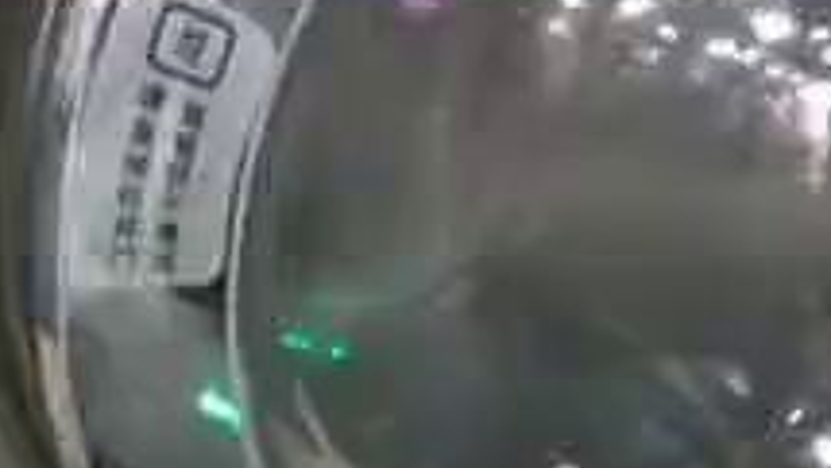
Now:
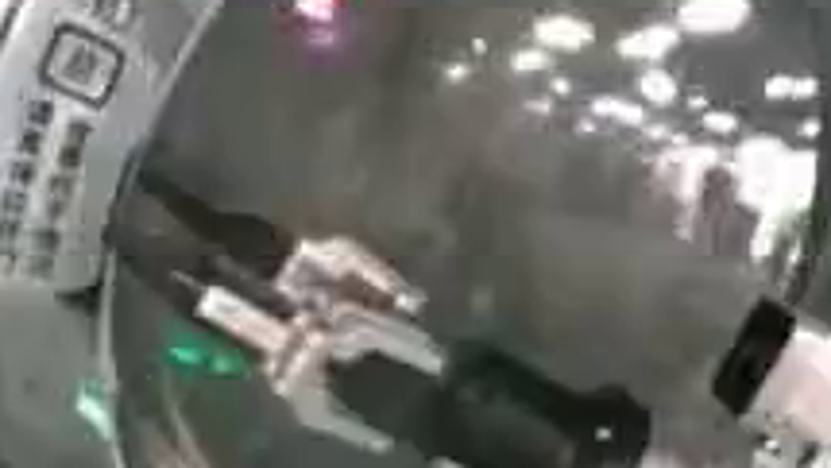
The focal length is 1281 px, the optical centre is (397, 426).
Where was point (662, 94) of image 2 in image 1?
[778, 30]
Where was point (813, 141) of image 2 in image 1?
out of view
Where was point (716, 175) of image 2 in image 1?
out of view
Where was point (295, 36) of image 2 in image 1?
out of view
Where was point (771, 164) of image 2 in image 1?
out of view
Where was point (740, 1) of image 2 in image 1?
out of view
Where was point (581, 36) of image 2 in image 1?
out of view
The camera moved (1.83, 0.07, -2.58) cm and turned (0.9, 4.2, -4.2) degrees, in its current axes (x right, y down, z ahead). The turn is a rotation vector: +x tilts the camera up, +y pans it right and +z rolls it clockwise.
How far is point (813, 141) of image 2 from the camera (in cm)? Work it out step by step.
Match in image 1: out of view, so can't triangulate
Depth by eye ~ 61.9 cm
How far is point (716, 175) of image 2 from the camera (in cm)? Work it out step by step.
Match in image 1: out of view, so can't triangulate
Depth by eye ~ 61.5 cm
